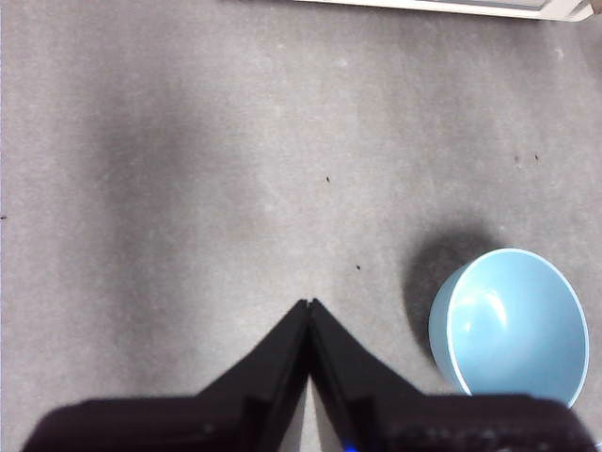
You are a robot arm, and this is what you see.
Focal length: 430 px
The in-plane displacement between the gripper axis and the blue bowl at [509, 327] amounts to 16 cm to the right and 13 cm down.
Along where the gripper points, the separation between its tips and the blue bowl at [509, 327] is 18 cm.
